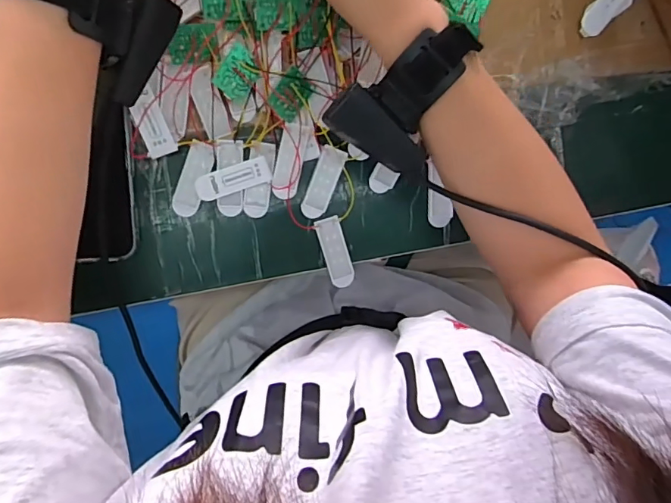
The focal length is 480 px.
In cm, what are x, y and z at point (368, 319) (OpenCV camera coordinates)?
(2.8, 5.8, 41.3)

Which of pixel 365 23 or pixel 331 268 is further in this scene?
pixel 331 268

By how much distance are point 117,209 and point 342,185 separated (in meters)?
0.171

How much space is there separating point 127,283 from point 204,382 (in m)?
0.165

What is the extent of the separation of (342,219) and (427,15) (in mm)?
161

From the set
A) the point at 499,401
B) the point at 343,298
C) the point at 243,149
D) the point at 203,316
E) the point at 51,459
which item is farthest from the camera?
the point at 203,316

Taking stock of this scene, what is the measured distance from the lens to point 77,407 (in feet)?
0.758

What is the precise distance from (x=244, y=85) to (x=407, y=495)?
11.25 inches

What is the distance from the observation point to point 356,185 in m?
0.395

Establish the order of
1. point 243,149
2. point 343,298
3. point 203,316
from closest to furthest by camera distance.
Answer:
point 243,149 < point 343,298 < point 203,316

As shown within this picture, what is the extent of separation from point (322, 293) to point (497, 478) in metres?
0.271

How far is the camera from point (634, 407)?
0.797 feet

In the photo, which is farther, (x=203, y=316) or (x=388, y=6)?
(x=203, y=316)

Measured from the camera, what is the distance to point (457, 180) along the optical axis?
1.091ft

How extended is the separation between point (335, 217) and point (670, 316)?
0.236 m

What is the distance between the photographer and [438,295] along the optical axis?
513 mm

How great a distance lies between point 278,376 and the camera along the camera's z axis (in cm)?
28.0

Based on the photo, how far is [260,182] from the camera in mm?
369

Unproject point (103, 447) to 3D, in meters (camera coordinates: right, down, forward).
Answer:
(-0.114, 0.097, 0.237)

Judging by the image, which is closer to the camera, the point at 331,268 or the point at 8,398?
the point at 8,398

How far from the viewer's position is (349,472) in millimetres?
205

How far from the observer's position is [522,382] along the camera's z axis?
0.253 m

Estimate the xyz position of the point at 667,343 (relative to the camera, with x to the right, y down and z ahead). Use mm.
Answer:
(184, 51, 267)
